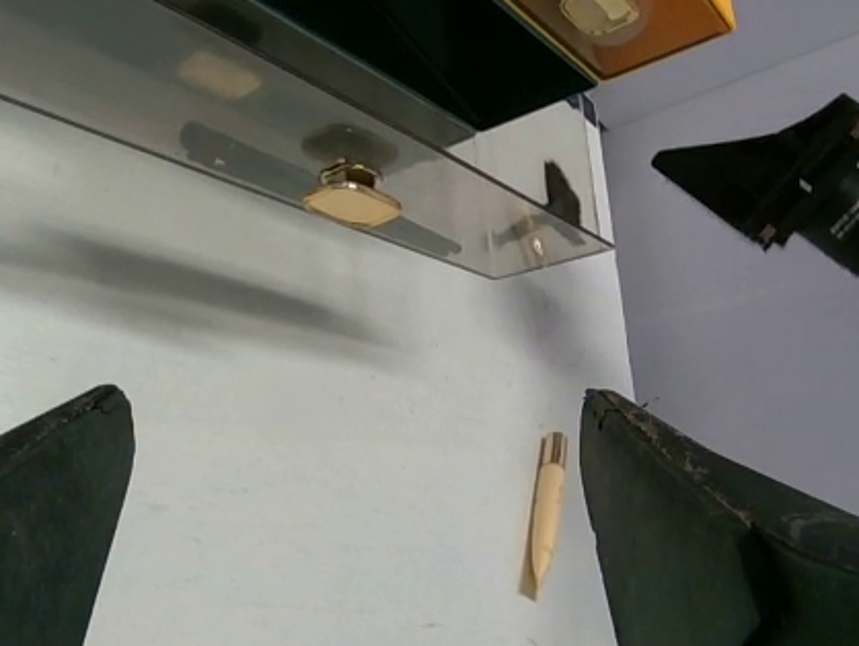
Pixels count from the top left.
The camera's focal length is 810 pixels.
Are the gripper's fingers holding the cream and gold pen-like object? No, it is lying on the white surface.
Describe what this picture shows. Dark gripper fingers are over a white surface with a cream and gold pen-like object lying on it, near a clear drawer or box with a gold knob.
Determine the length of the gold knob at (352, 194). 3.4 cm
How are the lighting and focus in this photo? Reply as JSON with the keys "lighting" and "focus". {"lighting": "fairly even indoor light with soft shadows", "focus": "slightly soft"}
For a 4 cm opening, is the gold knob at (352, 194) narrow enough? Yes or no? yes
